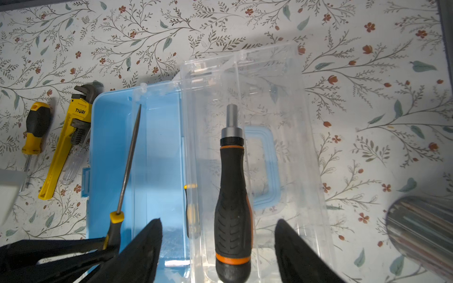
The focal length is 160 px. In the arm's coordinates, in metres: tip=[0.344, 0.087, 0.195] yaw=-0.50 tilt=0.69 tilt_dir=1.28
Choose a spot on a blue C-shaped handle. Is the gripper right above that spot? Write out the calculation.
Blue C-shaped handle: pixel (271, 171)
Going straight down, the gripper lands at: (226, 210)
Offset right in the image ≈ 0.062 m
Offset up in the image ≈ 0.032 m
Image right, in the arm's axes = (cos(yaw), sin(yaw)) = (cos(-0.50), sin(-0.50)) = (0.878, -0.479)
Image up, in the arm's axes = (-sin(yaw), cos(yaw)) = (0.479, 0.878)
Move = offset right · image right + offset up · image up = 0.062 · (0.878, -0.479) + 0.032 · (0.479, 0.878) = (0.070, -0.002) m
New position = tip + move = (0.344, 0.087) + (0.070, -0.002) = (0.414, 0.085) m
Distance to move = √(0.070² + (-0.002)²) = 0.070 m
Lined up (within 0.02 m)? 0.070 ≥ 0.02, so no
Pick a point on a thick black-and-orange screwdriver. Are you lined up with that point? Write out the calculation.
Thick black-and-orange screwdriver: pixel (232, 196)
Going straight down, the gripper lands at: (226, 210)
Offset right in the image ≈ 0.006 m
Offset up in the image ≈ 0.011 m
Image right, in the arm's axes = (cos(yaw), sin(yaw)) = (cos(-0.50), sin(-0.50)) = (0.878, -0.479)
Image up, in the arm's axes = (-sin(yaw), cos(yaw)) = (0.479, 0.878)
Move = offset right · image right + offset up · image up = 0.006 · (0.878, -0.479) + 0.011 · (0.479, 0.878) = (0.011, 0.007) m
New position = tip + move = (0.344, 0.087) + (0.011, 0.007) = (0.355, 0.094) m
Distance to move = √(0.011² + 0.007²) = 0.013 m
Lined up (within 0.02 m)? 0.013 < 0.02, so yes
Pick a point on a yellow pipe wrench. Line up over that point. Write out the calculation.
Yellow pipe wrench: pixel (65, 149)
Going straight down, the gripper lands at: (226, 210)
Offset right in the image ≈ -0.356 m
Offset up in the image ≈ 0.079 m
Image right, in the arm's axes = (cos(yaw), sin(yaw)) = (cos(-0.50), sin(-0.50)) = (0.878, -0.479)
Image up, in the arm's axes = (-sin(yaw), cos(yaw)) = (0.479, 0.878)
Move = offset right · image right + offset up · image up = -0.356 · (0.878, -0.479) + 0.079 · (0.479, 0.878) = (-0.275, 0.240) m
New position = tip + move = (0.344, 0.087) + (-0.275, 0.240) = (0.069, 0.327) m
Distance to move = √((-0.275)² + 0.240²) = 0.365 m
Lined up already (within 0.02 m)? 0.365 ≥ 0.02, so no
